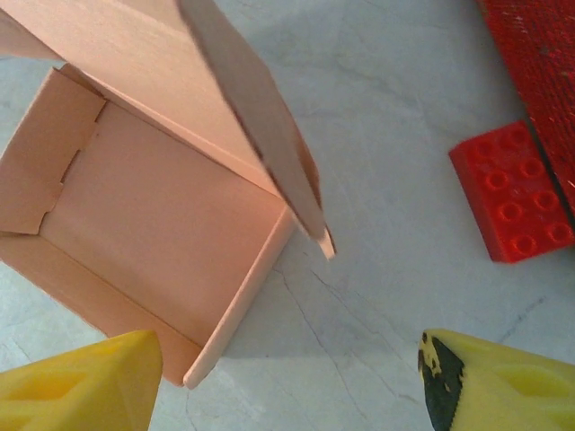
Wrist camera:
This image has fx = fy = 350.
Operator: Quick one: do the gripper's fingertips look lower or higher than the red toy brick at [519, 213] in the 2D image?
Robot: Lower.
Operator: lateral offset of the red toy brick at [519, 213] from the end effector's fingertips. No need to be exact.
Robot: 11 centimetres right.
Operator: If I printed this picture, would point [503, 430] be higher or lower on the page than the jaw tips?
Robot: Lower.
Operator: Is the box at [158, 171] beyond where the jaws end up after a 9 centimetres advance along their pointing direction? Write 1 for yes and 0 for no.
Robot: 1
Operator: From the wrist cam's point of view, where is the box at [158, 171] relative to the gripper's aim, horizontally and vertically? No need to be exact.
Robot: 8 centimetres left; 0 centimetres up.
